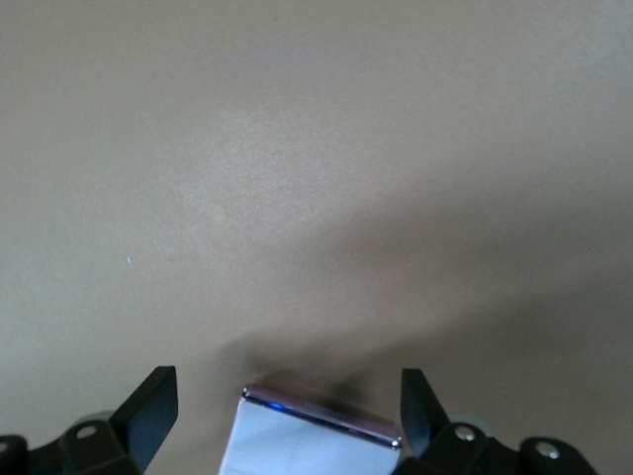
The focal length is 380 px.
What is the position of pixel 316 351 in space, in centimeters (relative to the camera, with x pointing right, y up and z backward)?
(-0.1, -5.3, -18.0)

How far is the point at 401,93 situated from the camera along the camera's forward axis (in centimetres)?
16.9

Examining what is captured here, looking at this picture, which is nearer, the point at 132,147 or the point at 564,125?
the point at 564,125

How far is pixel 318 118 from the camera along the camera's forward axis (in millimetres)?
174

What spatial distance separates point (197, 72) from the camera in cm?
18.0

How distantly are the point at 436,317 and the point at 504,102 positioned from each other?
0.098 m

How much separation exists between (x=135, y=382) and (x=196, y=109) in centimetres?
13.9

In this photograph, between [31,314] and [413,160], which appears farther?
[31,314]

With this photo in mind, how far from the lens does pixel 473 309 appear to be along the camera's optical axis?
0.170 meters

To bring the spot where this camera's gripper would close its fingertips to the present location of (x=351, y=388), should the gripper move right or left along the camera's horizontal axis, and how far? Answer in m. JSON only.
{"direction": "right", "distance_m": 0.026}

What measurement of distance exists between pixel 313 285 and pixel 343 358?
0.037 meters

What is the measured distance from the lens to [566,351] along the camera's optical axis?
0.545 feet

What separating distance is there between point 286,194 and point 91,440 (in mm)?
116

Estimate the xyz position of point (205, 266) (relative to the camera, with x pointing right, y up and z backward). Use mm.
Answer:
(-55, -13, -185)

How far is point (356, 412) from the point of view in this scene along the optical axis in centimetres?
17.9

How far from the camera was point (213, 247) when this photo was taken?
0.184m

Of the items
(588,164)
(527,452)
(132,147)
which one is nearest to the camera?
(527,452)

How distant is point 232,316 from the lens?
0.604 ft

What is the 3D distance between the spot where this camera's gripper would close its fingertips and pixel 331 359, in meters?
0.023

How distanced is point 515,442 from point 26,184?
26.8 centimetres

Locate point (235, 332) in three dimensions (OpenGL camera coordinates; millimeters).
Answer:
(-40, -45, -185)

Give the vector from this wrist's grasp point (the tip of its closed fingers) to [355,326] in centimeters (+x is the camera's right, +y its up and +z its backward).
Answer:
(2.8, 1.9, -1.3)

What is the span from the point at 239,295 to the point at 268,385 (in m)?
0.046

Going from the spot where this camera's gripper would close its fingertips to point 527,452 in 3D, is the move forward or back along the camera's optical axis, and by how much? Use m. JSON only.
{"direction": "back", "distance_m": 0.068}

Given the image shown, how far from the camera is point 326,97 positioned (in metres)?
0.173

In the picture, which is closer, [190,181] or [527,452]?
[527,452]

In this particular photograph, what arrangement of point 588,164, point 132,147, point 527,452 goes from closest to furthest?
point 527,452 < point 588,164 < point 132,147
